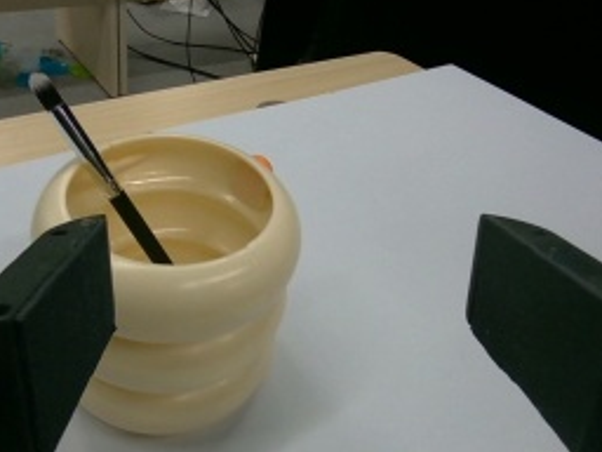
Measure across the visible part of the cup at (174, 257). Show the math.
True size ≈ 12.5 cm
Edge pixels: (141, 137), (220, 421)
Apparent size = √((220 - 141)² + (421 - 137)²) = 295 px
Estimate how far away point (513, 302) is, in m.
0.087
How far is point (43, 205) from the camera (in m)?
0.181
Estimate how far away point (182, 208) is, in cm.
24.1
